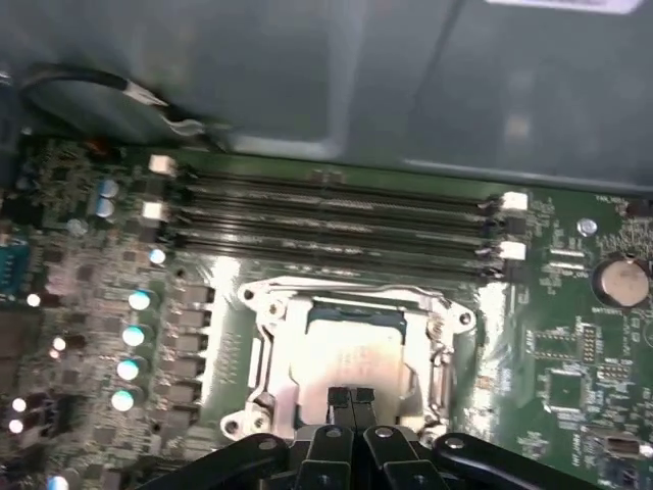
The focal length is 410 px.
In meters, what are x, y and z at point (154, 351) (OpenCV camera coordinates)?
(-0.073, 0.044, 0.174)

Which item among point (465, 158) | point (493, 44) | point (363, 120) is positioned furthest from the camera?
point (465, 158)

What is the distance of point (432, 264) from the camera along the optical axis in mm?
176

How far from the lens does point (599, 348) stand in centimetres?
17.3

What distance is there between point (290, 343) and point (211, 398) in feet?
0.137

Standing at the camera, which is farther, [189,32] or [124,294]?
[124,294]

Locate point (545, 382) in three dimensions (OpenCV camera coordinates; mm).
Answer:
(94, 57, 171)

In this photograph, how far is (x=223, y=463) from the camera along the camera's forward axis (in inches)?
3.74

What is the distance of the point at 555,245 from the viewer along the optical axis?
17.9 cm

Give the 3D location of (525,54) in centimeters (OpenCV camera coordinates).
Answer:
(5.0, -4.8, 9.9)

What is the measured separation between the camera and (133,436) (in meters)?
0.169

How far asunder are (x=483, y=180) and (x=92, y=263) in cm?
17.9

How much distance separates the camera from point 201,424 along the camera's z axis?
6.68 inches

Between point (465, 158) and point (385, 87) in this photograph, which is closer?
point (385, 87)

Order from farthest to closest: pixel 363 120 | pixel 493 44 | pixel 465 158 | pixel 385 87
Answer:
1. pixel 465 158
2. pixel 363 120
3. pixel 385 87
4. pixel 493 44

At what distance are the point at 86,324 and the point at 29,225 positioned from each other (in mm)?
52

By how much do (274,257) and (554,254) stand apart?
124 millimetres

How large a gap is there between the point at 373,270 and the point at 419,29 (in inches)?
4.01

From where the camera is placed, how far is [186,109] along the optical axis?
6.19 inches

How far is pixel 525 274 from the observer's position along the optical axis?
0.582 feet

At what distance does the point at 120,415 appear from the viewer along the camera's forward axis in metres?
0.170

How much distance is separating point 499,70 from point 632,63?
3.0cm

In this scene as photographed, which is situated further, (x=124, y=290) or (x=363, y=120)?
(x=124, y=290)
